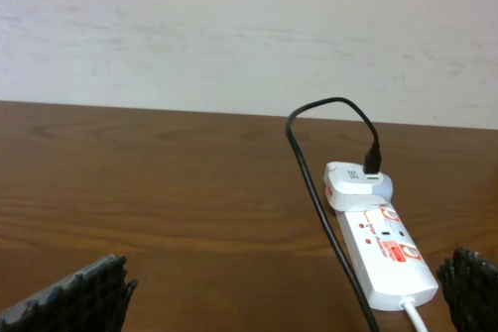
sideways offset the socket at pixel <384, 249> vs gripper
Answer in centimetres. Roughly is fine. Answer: right 10
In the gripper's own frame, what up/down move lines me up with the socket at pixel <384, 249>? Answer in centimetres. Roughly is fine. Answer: down 13
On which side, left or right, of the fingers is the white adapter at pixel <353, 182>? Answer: right
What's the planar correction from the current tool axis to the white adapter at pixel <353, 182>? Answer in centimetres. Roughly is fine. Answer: right 8, down 9
